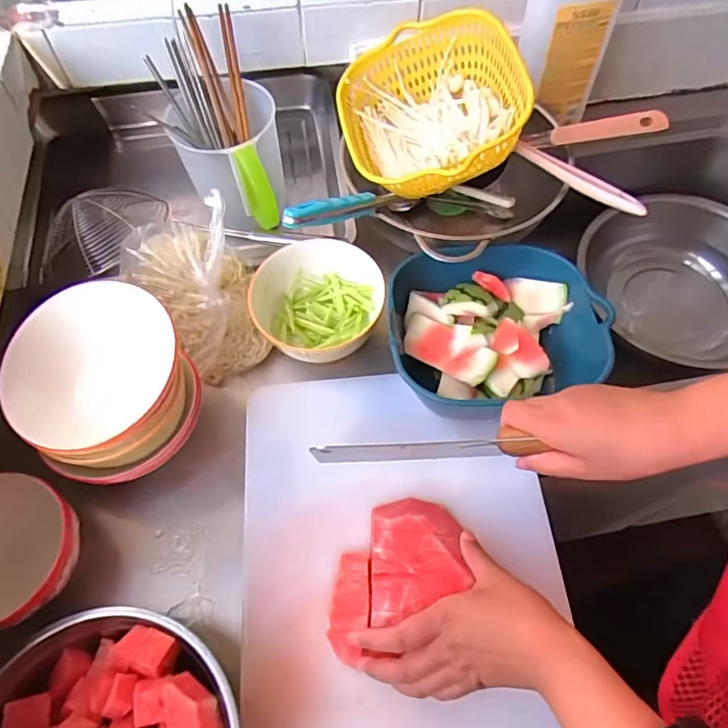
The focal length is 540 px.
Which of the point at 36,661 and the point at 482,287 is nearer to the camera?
the point at 36,661

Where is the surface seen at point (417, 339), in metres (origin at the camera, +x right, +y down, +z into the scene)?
(0.058, -0.026, 0.582)

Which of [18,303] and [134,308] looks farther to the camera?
[18,303]

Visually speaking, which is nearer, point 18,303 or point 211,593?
point 211,593

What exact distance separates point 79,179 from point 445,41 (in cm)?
57.4

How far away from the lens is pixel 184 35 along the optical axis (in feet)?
1.943

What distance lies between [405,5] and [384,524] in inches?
24.53

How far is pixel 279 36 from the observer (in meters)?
0.674

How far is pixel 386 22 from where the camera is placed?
2.250ft

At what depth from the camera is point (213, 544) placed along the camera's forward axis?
1.745 feet

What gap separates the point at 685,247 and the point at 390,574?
0.758 metres

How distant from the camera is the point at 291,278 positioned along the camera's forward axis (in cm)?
63.8

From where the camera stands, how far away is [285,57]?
0.698 metres

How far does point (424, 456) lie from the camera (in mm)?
546

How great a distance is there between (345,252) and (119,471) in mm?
328

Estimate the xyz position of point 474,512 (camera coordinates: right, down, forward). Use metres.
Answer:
(0.107, 0.144, 0.521)

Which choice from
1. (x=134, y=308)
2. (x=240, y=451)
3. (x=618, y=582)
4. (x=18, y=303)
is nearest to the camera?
(x=134, y=308)

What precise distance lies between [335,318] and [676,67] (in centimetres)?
66.4

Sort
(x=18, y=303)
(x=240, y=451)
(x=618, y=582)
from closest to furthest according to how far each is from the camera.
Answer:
(x=240, y=451) → (x=18, y=303) → (x=618, y=582)

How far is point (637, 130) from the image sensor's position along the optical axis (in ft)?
2.083

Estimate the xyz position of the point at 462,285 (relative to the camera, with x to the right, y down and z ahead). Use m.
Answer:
(0.114, -0.091, 0.623)

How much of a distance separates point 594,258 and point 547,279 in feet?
1.246

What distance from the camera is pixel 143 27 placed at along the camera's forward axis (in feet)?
2.092
